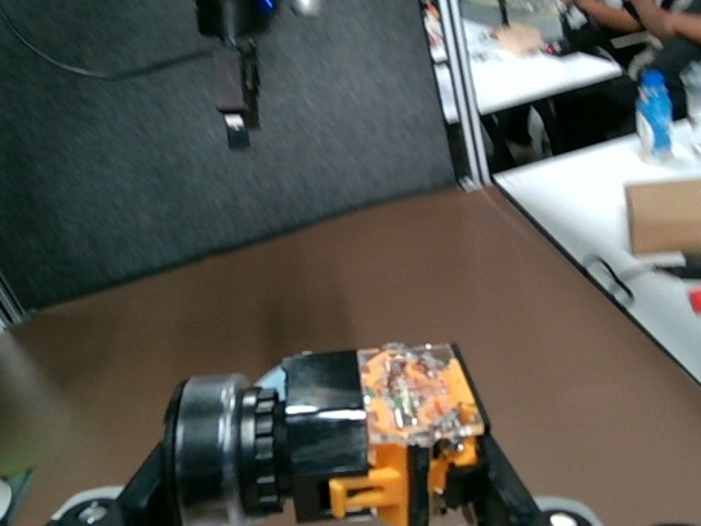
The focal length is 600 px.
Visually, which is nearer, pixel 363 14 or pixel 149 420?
pixel 149 420

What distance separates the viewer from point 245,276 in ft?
4.380

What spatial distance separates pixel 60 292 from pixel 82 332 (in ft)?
0.846

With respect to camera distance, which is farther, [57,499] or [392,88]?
[392,88]

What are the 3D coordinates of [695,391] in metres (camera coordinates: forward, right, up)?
(0.725, 0.431, -0.160)

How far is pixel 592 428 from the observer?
0.721 m

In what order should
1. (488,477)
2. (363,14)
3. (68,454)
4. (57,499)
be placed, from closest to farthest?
(488,477) < (57,499) < (68,454) < (363,14)

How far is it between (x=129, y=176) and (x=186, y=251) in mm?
226

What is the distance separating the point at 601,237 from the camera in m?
1.086

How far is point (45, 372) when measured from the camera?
3.932ft

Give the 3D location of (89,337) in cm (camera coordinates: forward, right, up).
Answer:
(127.9, -54.5, -15.5)

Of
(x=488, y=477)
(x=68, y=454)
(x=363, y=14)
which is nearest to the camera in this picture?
(x=488, y=477)

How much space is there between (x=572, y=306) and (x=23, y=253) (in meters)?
1.250

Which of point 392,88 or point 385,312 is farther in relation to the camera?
point 392,88

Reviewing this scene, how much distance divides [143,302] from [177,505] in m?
1.305

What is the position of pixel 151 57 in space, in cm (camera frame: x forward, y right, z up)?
(130.5, -43.6, 45.1)

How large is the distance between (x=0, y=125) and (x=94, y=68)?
249mm

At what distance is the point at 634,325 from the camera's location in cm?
86.1

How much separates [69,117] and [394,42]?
0.750m

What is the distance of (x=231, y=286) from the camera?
1.307 metres

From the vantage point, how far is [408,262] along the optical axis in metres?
1.197

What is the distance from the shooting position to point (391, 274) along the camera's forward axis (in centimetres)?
117.3

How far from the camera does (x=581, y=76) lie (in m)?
2.064
